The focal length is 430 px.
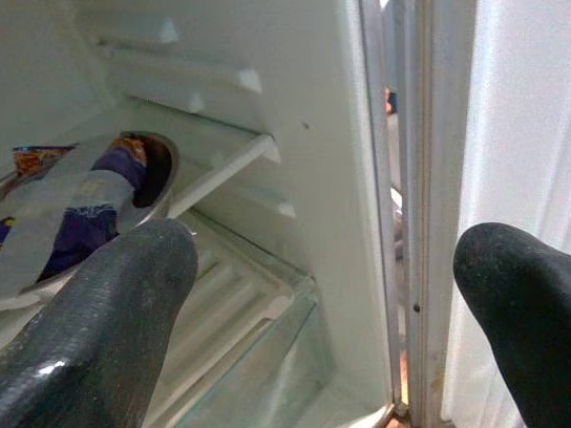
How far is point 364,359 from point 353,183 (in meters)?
0.266

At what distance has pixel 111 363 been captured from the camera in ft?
0.207

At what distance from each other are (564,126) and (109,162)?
281 mm

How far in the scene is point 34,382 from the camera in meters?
0.054

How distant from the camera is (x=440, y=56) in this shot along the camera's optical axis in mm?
221

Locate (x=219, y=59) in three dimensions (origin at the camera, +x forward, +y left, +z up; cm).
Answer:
(33.4, 5.0, 12.0)

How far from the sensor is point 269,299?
43.2 centimetres

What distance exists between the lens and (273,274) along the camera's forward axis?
462 millimetres

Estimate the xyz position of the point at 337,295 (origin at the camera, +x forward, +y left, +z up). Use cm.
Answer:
(44.5, -5.5, -8.5)

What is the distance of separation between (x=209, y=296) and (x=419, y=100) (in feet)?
0.951

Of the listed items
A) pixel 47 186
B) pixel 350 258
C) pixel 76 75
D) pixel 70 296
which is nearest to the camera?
pixel 70 296

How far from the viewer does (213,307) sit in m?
0.427

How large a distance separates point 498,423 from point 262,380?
228mm

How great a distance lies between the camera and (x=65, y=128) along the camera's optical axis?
0.486m

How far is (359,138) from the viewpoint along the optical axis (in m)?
0.289

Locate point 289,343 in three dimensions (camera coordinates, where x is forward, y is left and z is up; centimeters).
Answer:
(46.6, -0.5, -14.2)

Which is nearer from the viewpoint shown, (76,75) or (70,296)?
(70,296)

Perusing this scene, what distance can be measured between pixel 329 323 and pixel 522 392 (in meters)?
0.433

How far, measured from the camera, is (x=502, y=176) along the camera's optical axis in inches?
9.41

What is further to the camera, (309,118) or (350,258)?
(350,258)

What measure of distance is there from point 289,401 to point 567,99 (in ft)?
1.480

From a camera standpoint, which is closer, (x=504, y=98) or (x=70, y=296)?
(x=70, y=296)

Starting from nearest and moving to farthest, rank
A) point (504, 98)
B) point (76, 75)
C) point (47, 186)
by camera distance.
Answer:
point (504, 98) < point (47, 186) < point (76, 75)
